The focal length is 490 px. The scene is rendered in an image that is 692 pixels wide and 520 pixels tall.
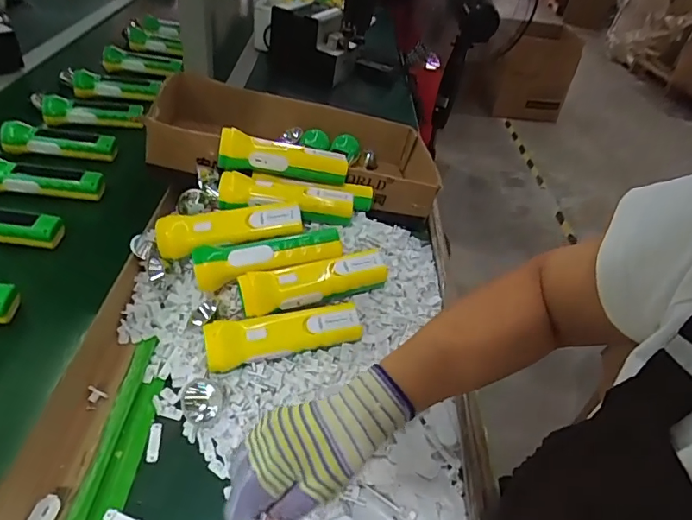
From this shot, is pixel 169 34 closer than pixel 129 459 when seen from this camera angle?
No

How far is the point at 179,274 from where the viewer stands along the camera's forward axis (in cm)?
57.1

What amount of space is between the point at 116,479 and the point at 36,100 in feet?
2.67

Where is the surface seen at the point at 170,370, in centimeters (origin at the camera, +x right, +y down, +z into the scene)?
(-18.4, 11.5, 51.2)

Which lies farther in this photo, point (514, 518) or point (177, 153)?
point (177, 153)

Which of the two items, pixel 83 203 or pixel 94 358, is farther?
pixel 83 203

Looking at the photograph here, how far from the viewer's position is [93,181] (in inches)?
28.89

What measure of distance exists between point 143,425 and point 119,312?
0.14 metres

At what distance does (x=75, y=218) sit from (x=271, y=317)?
0.43 m

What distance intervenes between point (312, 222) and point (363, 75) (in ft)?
2.71

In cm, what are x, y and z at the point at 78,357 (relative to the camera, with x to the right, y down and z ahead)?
(-27.5, 10.0, 50.3)

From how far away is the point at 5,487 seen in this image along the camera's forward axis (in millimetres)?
398

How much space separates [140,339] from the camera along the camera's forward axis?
542 millimetres

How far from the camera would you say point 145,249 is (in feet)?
1.95

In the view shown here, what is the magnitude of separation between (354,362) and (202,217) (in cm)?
23.8

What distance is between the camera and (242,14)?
263.2 cm

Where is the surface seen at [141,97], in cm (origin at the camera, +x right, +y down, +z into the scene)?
(-43.2, -34.4, 103.2)

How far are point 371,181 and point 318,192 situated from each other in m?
0.12

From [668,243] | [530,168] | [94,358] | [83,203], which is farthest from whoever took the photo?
[530,168]

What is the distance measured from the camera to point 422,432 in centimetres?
48.6

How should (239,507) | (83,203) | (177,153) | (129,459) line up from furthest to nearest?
(83,203) → (177,153) → (129,459) → (239,507)

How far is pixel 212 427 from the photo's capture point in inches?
18.59

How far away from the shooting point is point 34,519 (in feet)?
1.29
